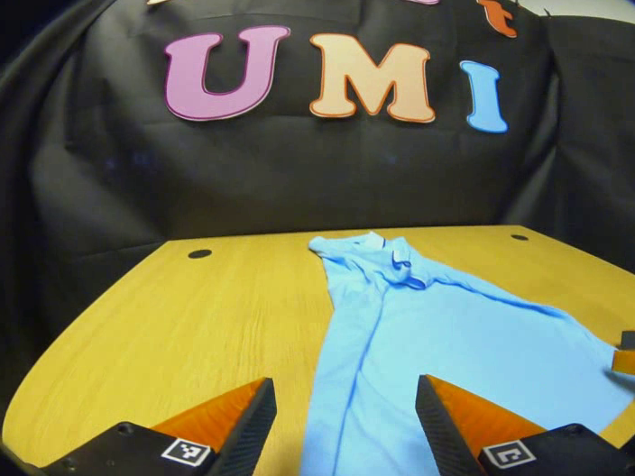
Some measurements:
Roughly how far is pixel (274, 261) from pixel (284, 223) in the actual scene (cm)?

roughly 20.7 cm

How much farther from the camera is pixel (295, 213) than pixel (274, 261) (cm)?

By about 18.2 cm.

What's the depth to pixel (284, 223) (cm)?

Roughly 72.2 cm from the viewpoint.

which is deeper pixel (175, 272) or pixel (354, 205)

Pixel (354, 205), by depth.

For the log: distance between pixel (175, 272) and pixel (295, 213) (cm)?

About 33.9 cm.

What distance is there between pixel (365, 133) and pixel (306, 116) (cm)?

15.7 cm or so.

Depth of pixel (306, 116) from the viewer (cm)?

65.9 cm or so.

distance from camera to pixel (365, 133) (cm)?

Around 68.4 cm.

